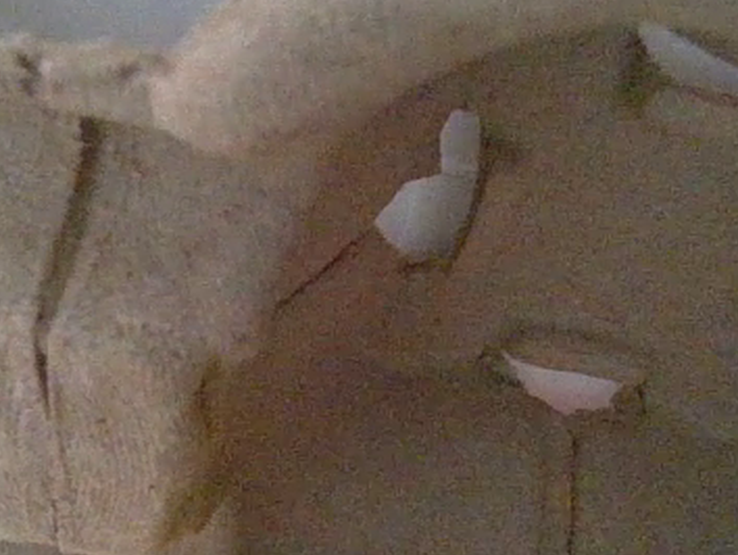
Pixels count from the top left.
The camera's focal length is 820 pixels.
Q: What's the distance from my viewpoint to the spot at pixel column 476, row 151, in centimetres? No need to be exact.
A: 10 centimeters
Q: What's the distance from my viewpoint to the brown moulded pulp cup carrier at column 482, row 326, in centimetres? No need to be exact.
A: 11 centimeters
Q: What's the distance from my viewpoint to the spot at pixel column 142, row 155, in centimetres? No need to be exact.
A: 7 centimeters
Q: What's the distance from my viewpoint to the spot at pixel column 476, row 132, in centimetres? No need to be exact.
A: 10 centimeters
